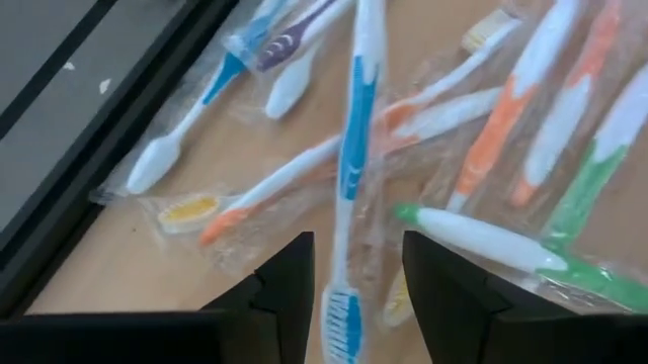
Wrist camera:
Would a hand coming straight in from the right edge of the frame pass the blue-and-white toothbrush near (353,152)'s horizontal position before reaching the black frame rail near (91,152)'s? yes
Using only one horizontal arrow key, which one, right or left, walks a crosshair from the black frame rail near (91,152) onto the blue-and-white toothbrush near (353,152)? right
